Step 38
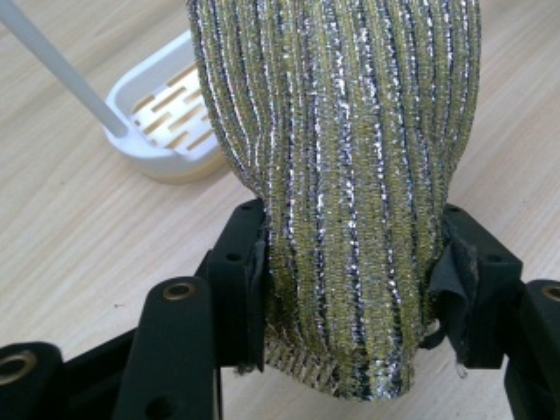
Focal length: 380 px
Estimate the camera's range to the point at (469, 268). 74 millimetres
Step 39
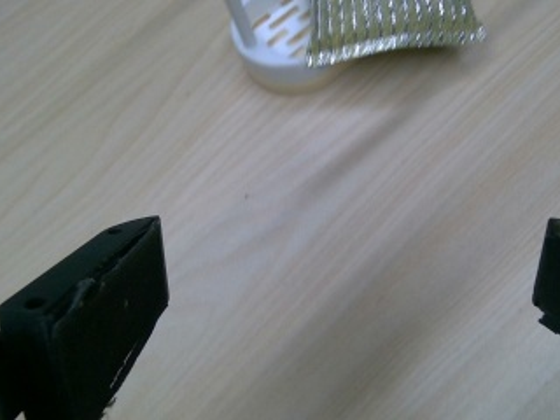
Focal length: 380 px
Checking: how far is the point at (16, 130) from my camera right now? 260 millimetres
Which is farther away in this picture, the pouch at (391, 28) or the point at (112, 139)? The point at (112, 139)
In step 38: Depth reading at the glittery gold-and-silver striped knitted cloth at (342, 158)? 75 millimetres
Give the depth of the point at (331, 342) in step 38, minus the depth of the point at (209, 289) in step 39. -123 millimetres
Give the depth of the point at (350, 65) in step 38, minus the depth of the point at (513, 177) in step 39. -107 millimetres
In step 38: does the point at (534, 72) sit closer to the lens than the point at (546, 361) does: No
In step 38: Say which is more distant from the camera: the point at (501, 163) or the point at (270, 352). The point at (501, 163)
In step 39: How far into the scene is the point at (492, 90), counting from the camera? 198 millimetres
